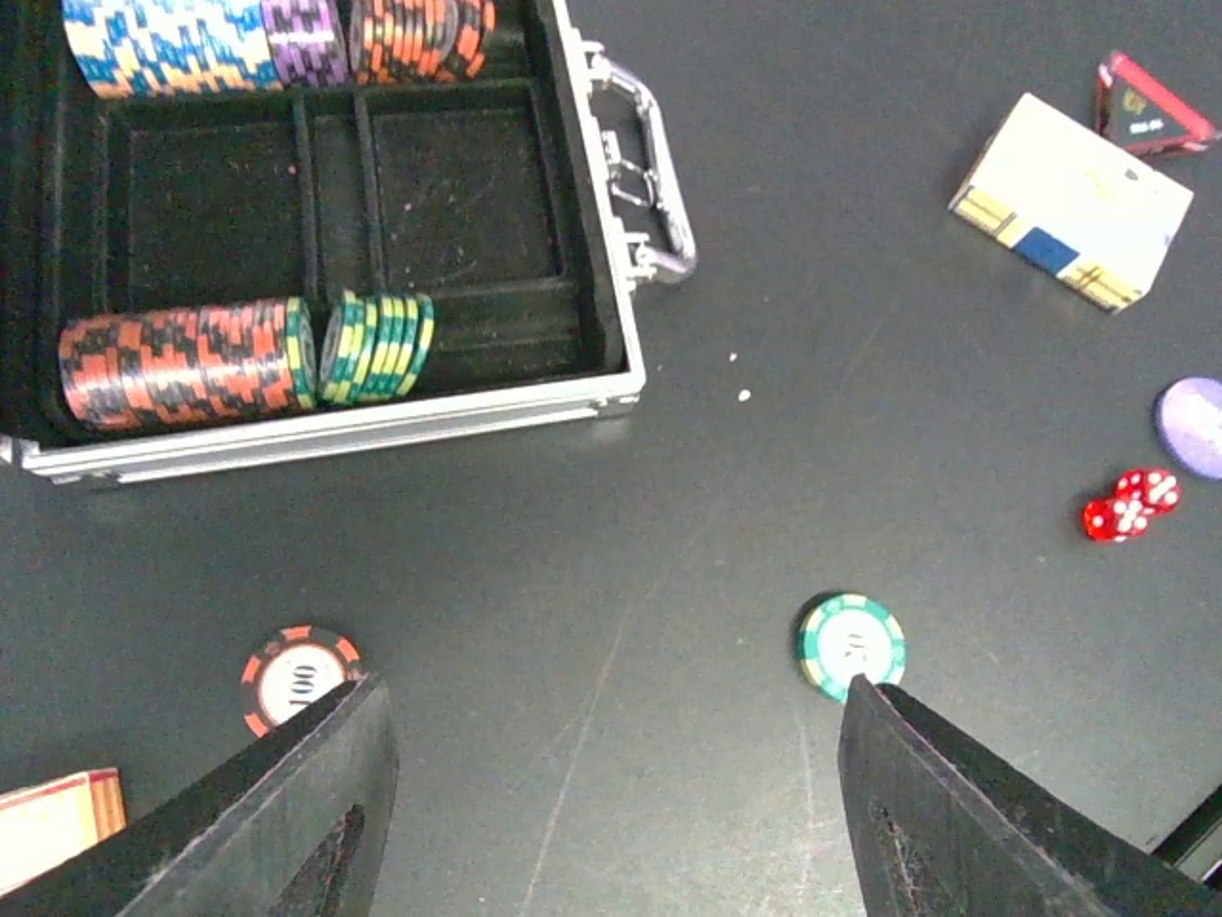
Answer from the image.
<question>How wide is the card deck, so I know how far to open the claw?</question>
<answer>Approximately 0.093 m.</answer>
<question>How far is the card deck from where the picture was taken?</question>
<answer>Approximately 0.332 m.</answer>
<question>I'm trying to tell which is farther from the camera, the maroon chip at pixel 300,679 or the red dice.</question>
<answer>The red dice.</answer>
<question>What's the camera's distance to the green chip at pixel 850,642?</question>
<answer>Approximately 0.275 m.</answer>
